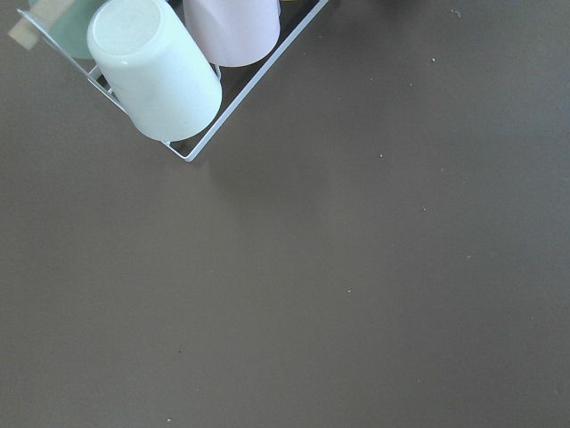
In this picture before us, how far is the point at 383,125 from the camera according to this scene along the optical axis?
0.41 m

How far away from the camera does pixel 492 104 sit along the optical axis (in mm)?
406

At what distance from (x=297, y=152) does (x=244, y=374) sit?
0.22m

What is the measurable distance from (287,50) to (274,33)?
0.10m

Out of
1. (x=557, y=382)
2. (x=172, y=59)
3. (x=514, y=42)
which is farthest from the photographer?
(x=514, y=42)

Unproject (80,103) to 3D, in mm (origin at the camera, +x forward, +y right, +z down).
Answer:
(418, -207, -114)

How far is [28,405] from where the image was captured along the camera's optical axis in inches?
15.29

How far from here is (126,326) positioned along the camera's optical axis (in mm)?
394

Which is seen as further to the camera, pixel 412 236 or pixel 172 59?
pixel 412 236

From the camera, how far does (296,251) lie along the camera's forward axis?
1.301ft

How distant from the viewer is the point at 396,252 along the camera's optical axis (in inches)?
15.51

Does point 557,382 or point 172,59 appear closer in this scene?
point 172,59

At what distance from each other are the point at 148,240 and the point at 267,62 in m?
0.21

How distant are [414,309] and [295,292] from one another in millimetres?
113

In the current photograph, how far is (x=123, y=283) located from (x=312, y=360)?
0.19m

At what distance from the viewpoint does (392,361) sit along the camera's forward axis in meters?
0.38

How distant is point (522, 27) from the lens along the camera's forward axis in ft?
1.36

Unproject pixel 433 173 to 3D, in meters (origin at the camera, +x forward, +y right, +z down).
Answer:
(0.401, 0.143, -0.042)

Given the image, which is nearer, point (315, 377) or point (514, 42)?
point (315, 377)

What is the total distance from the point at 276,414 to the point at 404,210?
22.5cm

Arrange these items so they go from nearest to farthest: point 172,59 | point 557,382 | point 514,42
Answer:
point 172,59 → point 557,382 → point 514,42

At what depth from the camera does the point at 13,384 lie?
1.282 ft

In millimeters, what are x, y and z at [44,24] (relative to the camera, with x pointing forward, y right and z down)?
(245, -143, -114)
